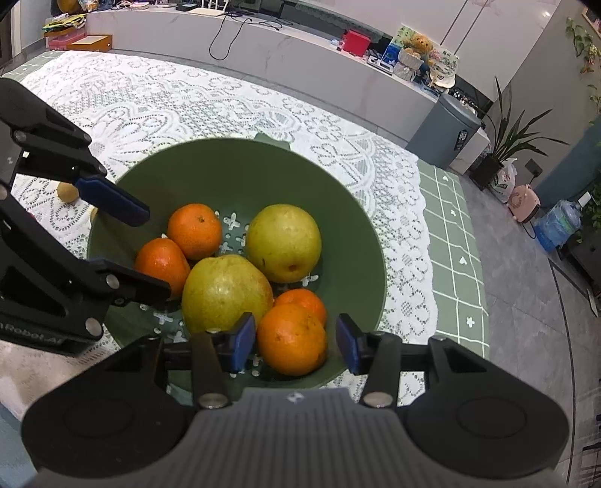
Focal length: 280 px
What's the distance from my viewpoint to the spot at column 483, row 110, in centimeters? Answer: approx. 132.8 cm
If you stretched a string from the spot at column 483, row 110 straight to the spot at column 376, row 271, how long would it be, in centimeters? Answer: approx. 184.6 cm
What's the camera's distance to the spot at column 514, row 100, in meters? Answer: approx. 1.140 m
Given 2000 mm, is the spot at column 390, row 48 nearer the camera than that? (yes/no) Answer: yes
